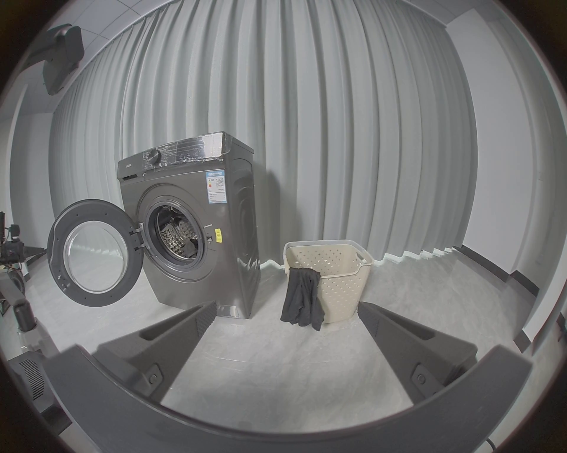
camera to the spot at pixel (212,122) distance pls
0.881 meters
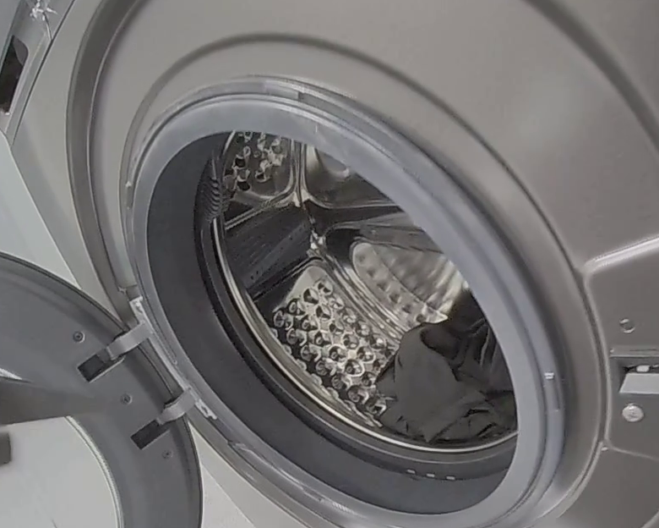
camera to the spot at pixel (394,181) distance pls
0.167 meters
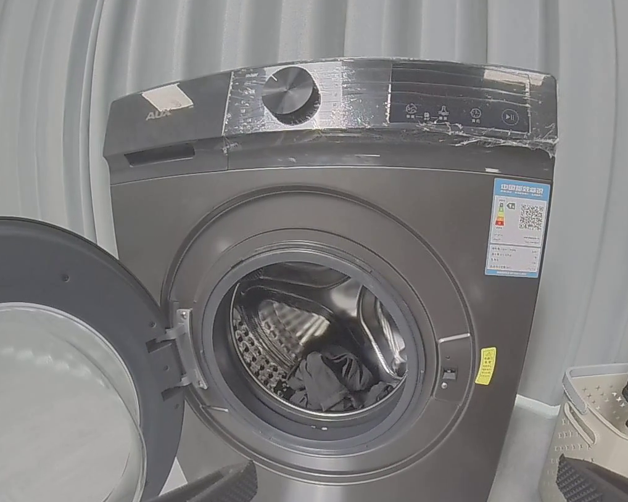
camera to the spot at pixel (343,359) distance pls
0.646 meters
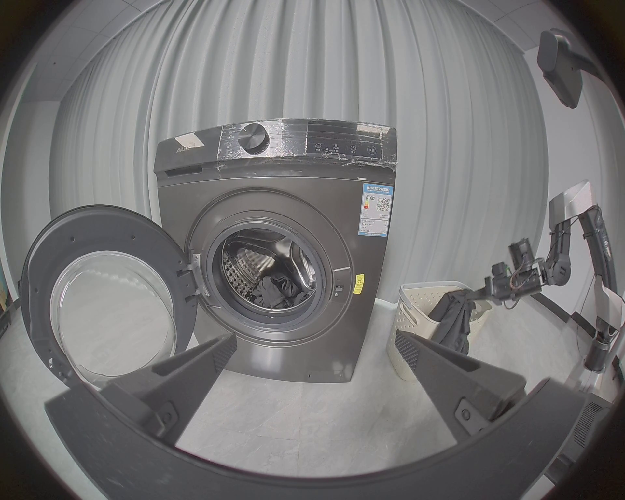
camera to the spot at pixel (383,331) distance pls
0.840 meters
